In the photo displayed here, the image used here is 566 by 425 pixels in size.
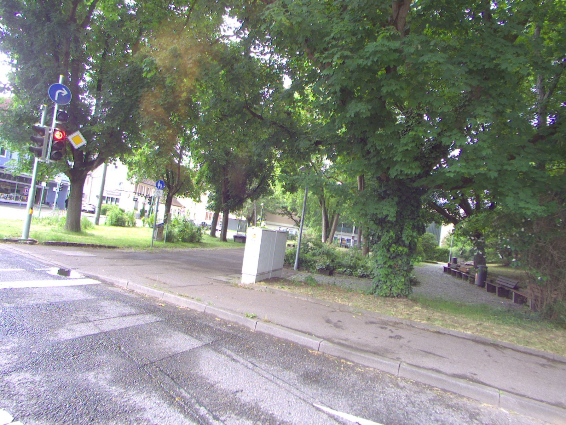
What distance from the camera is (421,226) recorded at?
27.2 feet

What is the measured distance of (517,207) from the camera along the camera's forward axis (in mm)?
5964

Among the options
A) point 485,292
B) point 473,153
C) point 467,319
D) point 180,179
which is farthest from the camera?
point 180,179

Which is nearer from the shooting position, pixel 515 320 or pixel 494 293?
pixel 515 320

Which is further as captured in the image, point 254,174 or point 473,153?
point 254,174

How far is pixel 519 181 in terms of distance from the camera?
6732mm

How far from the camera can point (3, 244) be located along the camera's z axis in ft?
31.5

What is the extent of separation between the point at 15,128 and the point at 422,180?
52.2 feet

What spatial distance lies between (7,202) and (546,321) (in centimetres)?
4704

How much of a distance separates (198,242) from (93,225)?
6842 millimetres

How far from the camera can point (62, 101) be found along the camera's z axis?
1041cm

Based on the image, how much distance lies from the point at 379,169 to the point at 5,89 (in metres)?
15.6

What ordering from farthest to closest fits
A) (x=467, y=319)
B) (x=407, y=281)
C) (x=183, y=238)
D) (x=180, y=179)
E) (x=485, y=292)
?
(x=180, y=179), (x=183, y=238), (x=485, y=292), (x=407, y=281), (x=467, y=319)

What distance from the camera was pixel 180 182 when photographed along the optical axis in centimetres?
3263

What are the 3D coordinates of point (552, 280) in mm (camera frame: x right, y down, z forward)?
(4962, 1203, 6477)

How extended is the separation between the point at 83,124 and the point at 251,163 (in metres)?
13.7

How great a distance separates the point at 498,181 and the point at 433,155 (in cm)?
213

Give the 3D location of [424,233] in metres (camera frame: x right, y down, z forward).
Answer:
(3.54, 0.51, 8.79)

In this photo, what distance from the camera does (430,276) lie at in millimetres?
21027

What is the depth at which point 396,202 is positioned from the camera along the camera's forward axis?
7.93 m

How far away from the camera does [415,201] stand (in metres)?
8.60

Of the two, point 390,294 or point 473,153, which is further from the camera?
point 390,294

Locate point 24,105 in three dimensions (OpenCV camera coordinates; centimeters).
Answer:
(-1152, -458, 1553)
